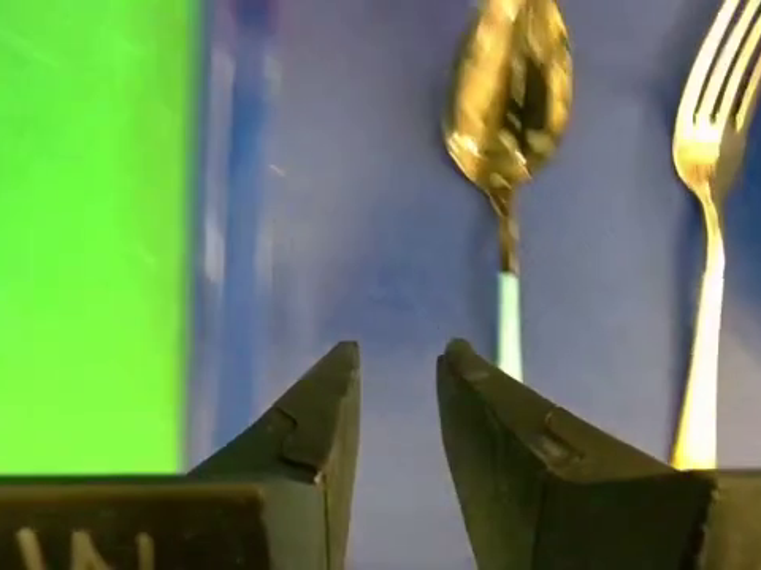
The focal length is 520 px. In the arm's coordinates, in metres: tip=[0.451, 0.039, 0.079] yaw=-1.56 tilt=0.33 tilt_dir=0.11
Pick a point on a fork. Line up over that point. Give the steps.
Fork: at (707, 143)
Where the gripper would land: (397, 333)
Gap right in the image: about 0.105 m
Gap up in the image: about 0.066 m
Image right, in the arm's axes = (cos(yaw), sin(yaw)) = (cos(-1.56), sin(-1.56)) = (0.011, -1.000)
Image up, in the arm's axes = (-sin(yaw), cos(yaw)) = (1.000, 0.011)
Move = gap right * image right + gap up * image up = 0.105 * (0.011, -1.000) + 0.066 * (1.000, 0.011) = (0.067, -0.104) m
New position = tip + move = (0.451, 0.039) + (0.067, -0.104) = (0.518, -0.065) m
Length of the move = sqrt(0.067^2 + (-0.104)^2) = 0.124 m
Lined up already (within 0.02 m)? 0.124 >= 0.02, so no
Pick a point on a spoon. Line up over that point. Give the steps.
Spoon: at (506, 97)
Where the gripper would land: (397, 333)
Gap right in the image: about 0.035 m
Gap up in the image: about 0.079 m
Image right, in the arm's axes = (cos(yaw), sin(yaw)) = (cos(-1.56), sin(-1.56)) = (0.011, -1.000)
Image up, in the arm's axes = (-sin(yaw), cos(yaw)) = (1.000, 0.011)
Move = gap right * image right + gap up * image up = 0.035 * (0.011, -1.000) + 0.079 * (1.000, 0.011) = (0.079, -0.034) m
New position = tip + move = (0.451, 0.039) + (0.079, -0.034) = (0.530, 0.005) m
Length of the move = sqrt(0.079^2 + (-0.034)^2) = 0.086 m
Lined up already (within 0.02 m)? 0.086 >= 0.02, so no
